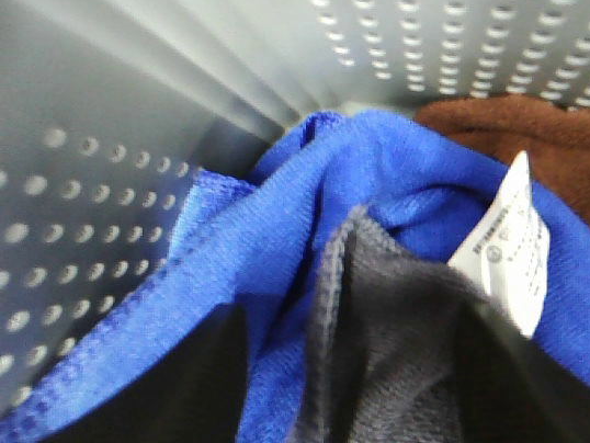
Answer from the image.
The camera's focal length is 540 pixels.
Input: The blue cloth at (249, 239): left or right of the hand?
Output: It's left for the blue cloth at (249, 239).
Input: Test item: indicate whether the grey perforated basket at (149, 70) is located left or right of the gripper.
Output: My answer: left.
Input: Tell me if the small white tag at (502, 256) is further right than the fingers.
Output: Yes
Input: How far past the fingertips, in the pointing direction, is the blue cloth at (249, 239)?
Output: 2.2 cm ahead.
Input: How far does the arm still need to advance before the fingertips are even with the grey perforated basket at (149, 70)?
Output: The grey perforated basket at (149, 70): 2.8 cm.
